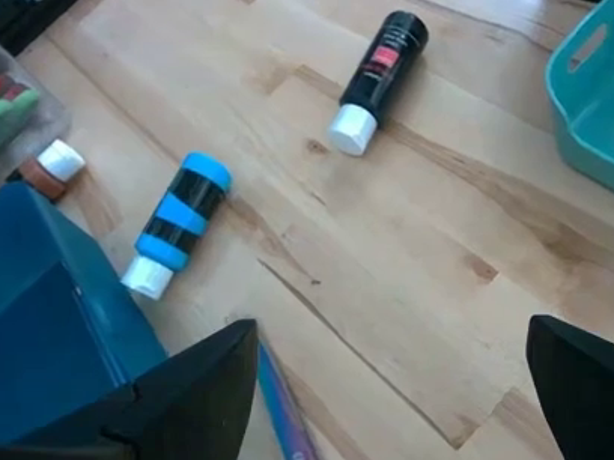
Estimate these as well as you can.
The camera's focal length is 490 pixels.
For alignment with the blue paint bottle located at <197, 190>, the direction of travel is left.
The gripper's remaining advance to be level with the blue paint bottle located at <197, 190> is 0.223 m.
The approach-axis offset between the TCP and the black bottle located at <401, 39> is 0.255 m.
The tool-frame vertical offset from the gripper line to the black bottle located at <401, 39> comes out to 0.079 m up.
